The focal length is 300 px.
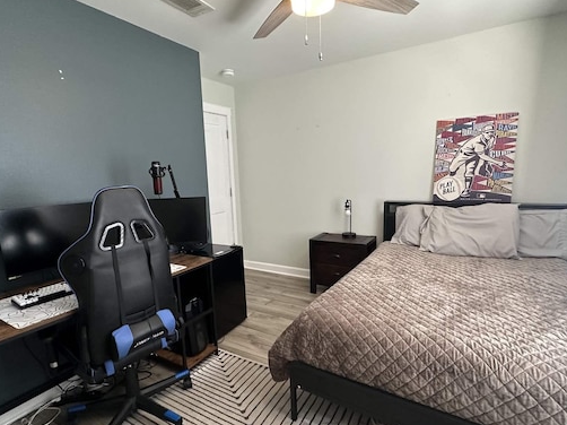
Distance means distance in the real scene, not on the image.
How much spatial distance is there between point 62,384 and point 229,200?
9.03ft

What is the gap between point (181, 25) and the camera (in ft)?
8.27

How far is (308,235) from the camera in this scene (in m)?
3.97

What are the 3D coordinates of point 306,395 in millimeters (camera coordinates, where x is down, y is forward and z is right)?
(1177, 1904, 146)

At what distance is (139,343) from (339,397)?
1.02 metres

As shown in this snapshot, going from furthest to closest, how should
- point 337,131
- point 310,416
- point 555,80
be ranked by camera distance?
point 337,131
point 555,80
point 310,416

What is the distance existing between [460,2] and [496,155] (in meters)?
1.31

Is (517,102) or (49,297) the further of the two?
(517,102)

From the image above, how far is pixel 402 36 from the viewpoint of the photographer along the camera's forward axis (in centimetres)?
289

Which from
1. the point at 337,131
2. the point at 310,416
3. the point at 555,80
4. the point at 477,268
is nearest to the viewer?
the point at 310,416

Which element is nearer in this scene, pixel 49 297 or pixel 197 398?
pixel 49 297

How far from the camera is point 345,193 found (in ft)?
12.0

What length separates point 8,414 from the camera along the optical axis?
1710mm

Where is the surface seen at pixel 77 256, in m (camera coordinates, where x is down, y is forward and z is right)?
(0.20, 1.31, -0.91)

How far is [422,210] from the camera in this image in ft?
9.86

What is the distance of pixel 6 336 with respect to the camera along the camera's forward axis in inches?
48.6

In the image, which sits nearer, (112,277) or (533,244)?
(112,277)

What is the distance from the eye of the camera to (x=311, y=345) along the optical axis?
5.10ft

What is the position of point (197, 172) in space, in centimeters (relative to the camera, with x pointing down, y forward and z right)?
(-41, 317, -91)

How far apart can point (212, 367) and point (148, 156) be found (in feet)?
6.01

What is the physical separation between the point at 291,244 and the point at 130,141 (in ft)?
7.68

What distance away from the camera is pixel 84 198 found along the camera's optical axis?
7.14 feet

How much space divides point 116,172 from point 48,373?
1.48m
